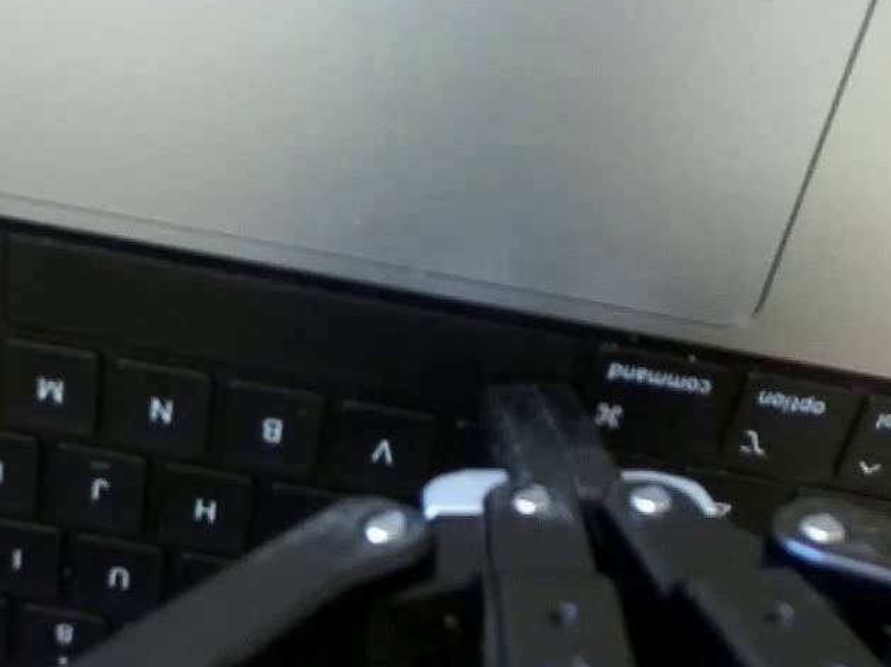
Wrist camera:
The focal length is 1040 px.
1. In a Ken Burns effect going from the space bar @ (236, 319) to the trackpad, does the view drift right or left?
right
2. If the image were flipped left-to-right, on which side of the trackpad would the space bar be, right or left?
right
